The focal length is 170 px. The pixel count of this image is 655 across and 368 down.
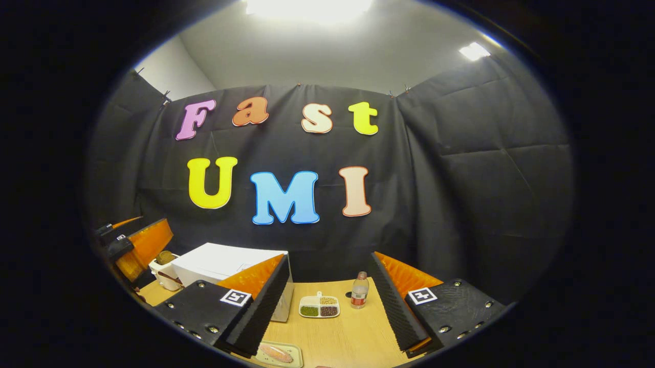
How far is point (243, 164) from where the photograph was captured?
74.2 centimetres

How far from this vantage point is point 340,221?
31.54 inches

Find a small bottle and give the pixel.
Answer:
(359, 297)

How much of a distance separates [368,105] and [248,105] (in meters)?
0.754

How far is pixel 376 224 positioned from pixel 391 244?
161 mm

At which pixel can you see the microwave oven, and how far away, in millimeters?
(225, 263), 406 millimeters

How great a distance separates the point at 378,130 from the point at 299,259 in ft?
3.075

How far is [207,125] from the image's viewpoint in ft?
2.317

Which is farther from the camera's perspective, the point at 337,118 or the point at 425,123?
the point at 337,118

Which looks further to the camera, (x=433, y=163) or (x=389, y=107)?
(x=389, y=107)

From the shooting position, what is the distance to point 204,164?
688 millimetres

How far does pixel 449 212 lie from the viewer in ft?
1.949

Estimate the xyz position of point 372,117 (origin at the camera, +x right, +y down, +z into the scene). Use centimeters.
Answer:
(27.6, -49.9, 90.8)

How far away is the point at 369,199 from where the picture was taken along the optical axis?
2.745 feet

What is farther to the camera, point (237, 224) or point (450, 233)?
point (237, 224)

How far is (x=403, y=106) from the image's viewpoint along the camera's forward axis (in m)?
0.856

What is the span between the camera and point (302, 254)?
74.9 cm

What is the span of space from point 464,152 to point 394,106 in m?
0.634

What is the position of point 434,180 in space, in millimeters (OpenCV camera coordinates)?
(520, -42, 680)
